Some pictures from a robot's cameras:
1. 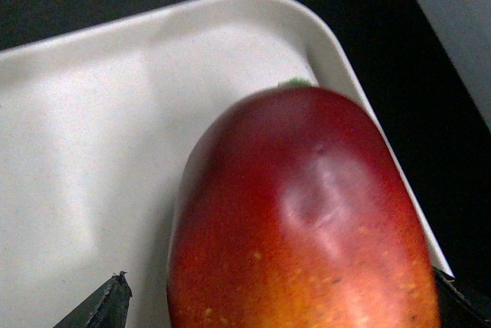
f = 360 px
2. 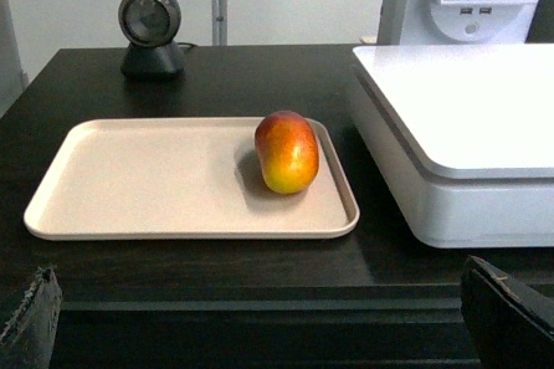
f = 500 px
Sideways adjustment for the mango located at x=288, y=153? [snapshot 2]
Looks like 6.5 cm to the right.

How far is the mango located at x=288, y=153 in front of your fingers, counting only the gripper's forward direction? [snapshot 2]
It's 32.8 cm.

